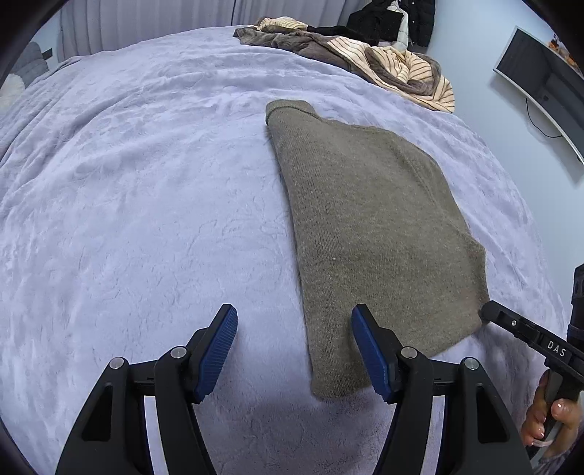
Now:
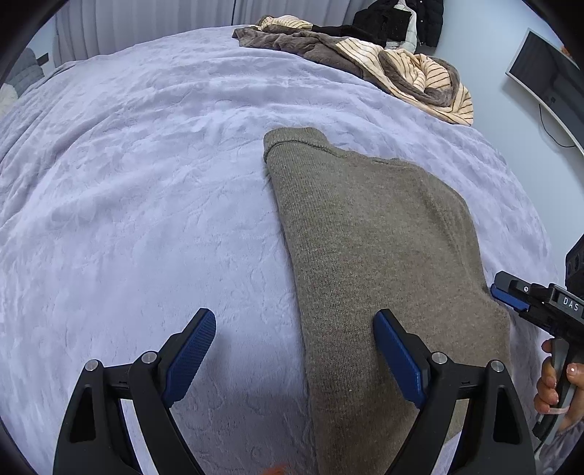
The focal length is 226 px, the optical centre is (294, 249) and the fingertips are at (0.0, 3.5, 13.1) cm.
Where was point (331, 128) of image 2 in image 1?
[319, 106]
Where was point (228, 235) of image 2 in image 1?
[236, 173]
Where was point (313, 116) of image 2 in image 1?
[305, 97]
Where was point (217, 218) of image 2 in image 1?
[227, 162]
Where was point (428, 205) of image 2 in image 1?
[398, 156]
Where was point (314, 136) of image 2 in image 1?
[305, 106]
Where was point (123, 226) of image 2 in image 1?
[146, 172]
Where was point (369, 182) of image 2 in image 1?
[348, 139]
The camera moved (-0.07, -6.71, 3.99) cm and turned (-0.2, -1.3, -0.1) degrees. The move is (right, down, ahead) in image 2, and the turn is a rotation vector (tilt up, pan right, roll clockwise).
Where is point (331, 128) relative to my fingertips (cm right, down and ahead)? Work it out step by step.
Match in image 1: (319, 106)
Lens distortion: too large to triangulate
Estimated depth ≈ 24.8 cm
Right of the camera ≈ 4.7 cm
Down from the camera ≈ -15.0 cm
From the fingertips = (right, down, depth) - fingertips = (4.7, -15.0, 24.8) - (0.0, 3.5, 13.1) = (4.7, -18.5, 11.7) cm
If I closed now, would that point be between the fingertips? no
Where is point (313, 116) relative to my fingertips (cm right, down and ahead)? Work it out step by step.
Match in image 1: (305, 97)
Lens distortion: too large to triangulate
Estimated depth ≈ 25.7 cm
Right of the camera ≈ 2.6 cm
Down from the camera ≈ -17.4 cm
From the fingertips = (right, down, depth) - fingertips = (2.6, -17.4, 25.7) - (0.0, 3.5, 13.1) = (2.6, -20.9, 12.6) cm
If I closed now, would that point be between the fingertips? no
